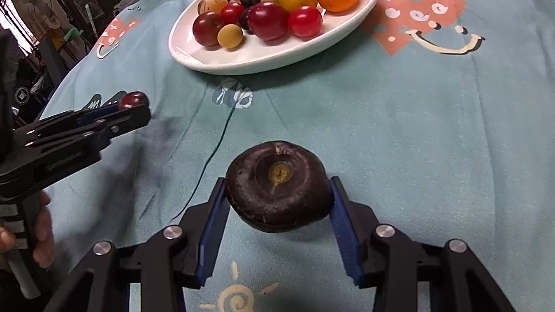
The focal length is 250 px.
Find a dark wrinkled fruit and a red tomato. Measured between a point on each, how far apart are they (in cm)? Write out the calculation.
Dark wrinkled fruit: at (277, 188), depth ≈ 10.4 cm
Red tomato: at (305, 21), depth ≈ 21.6 cm
Offset in the image plane ≈ 12.0 cm
Depth offset = 21.6 - 10.4 = 11.2 cm
Total distance = √(offset in the image plane² + depth offset²) = √(12.0² + 11.2²) = 16.4 cm
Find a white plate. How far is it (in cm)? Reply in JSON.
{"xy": [263, 61], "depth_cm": 19.0}
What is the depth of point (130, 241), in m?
0.163
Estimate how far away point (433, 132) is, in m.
0.146
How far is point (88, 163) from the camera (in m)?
0.119
